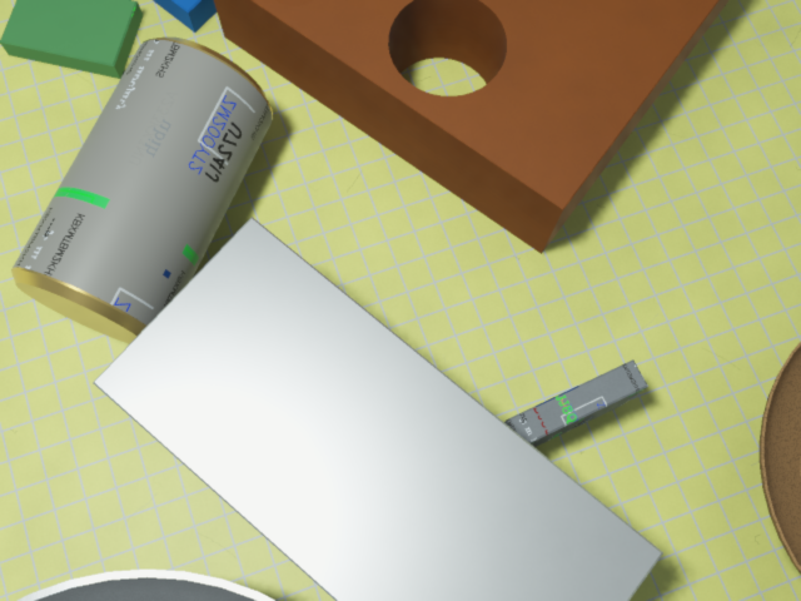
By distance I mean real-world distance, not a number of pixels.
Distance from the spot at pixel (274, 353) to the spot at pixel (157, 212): 8.7 cm
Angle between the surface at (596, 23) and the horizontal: 0°
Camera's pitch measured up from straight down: 17°
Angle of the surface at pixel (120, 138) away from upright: 76°
